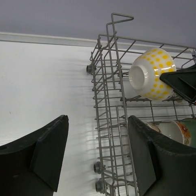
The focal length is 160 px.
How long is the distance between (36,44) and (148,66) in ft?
1.346

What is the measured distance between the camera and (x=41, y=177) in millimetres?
86

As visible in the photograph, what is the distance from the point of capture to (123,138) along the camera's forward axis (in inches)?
20.83

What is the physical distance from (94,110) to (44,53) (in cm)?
26.3

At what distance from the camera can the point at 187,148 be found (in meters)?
0.068

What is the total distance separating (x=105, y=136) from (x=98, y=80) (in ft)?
0.634

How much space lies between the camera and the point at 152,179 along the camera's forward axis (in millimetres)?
70

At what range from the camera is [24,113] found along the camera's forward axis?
48.3 centimetres

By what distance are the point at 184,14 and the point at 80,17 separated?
373 millimetres

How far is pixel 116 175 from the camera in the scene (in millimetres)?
467

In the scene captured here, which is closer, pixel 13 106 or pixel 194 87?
pixel 194 87

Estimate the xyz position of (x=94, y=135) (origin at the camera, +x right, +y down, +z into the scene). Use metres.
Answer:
(-0.011, 0.123, 0.521)

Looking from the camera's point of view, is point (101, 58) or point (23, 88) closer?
point (101, 58)

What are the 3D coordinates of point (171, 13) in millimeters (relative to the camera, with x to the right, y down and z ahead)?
(256, -297, 549)

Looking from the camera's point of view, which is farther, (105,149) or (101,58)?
(105,149)

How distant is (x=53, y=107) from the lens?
513 mm

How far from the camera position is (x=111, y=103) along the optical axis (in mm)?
562
